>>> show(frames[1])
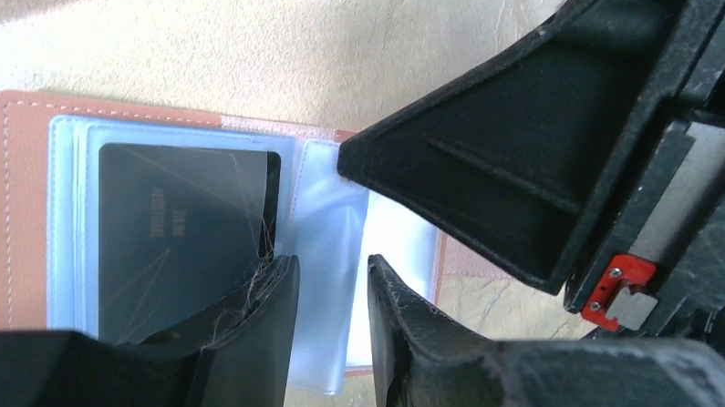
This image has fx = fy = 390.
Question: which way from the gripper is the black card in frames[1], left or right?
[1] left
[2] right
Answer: 1

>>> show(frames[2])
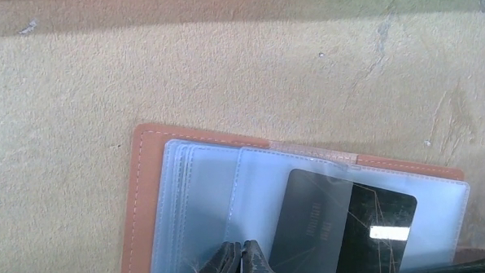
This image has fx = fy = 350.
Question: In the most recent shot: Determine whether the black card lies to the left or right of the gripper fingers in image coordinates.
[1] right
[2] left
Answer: 1

